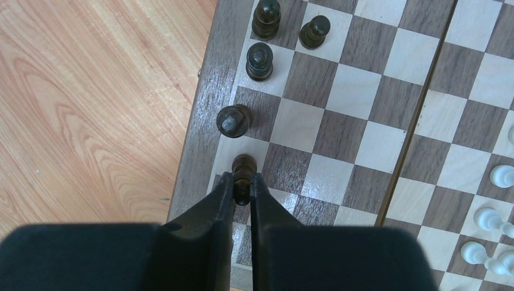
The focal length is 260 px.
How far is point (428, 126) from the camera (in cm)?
17.4
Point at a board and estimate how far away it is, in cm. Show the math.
Position in the image: (339, 103)
Endpoints: (195, 101), (437, 117)
Size in pixels = √((437 − 195)² + (117 − 101)²) = 243 px
True size ≈ 16.2 cm
Distance = focal length × true size / size in pixels = 260 × 16.2 / 243 = 17.3 cm
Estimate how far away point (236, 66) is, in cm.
16.9
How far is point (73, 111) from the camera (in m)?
0.20
